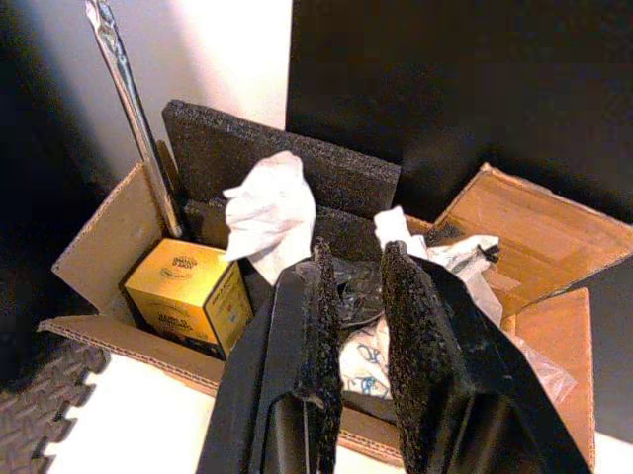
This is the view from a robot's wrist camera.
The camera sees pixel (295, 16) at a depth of 0.299 m.
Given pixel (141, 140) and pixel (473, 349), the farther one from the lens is pixel (141, 140).
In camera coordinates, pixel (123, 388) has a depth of 0.675 m.
